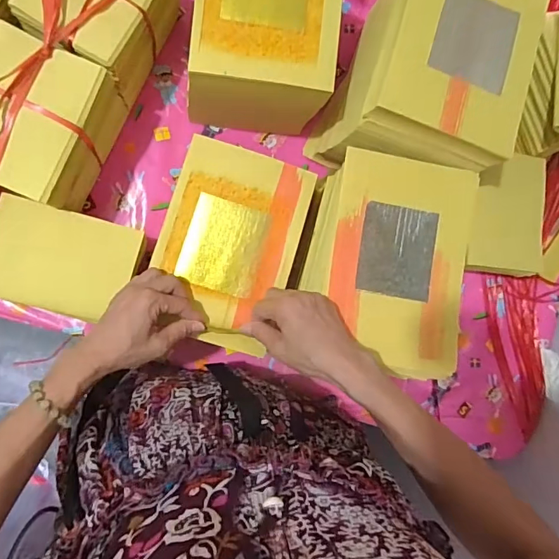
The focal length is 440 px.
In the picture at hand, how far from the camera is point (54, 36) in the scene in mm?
455

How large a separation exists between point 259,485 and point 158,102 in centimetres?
51.5

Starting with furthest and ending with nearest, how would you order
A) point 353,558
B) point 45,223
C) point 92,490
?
point 45,223, point 92,490, point 353,558

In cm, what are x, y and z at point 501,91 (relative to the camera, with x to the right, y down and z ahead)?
(25.1, -21.4, 50.1)

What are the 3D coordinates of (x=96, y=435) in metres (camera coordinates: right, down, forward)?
(-0.187, 0.158, 0.456)

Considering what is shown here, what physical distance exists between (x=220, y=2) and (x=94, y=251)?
326mm

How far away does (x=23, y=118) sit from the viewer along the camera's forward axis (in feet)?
1.491

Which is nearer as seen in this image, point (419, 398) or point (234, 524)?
point (234, 524)

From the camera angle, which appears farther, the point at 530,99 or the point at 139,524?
the point at 530,99

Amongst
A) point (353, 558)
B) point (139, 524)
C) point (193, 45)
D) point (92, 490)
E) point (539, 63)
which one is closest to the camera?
point (353, 558)

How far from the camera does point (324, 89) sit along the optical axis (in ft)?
1.584

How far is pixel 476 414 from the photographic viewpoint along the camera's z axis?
0.675 metres

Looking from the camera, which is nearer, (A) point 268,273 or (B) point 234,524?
(B) point 234,524

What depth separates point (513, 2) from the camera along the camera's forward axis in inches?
19.91

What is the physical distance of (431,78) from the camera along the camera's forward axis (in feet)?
1.571

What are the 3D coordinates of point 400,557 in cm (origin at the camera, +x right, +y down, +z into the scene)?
(6.3, 14.5, 24.7)

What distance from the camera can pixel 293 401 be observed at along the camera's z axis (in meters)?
0.472

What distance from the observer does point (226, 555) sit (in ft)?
0.775

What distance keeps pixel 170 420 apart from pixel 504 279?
52.8 centimetres

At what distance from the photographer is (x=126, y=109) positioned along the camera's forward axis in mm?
573

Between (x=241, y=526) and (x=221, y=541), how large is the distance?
20 millimetres

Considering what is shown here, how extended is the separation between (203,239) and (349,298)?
184 millimetres

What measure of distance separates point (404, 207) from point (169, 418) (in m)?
0.350
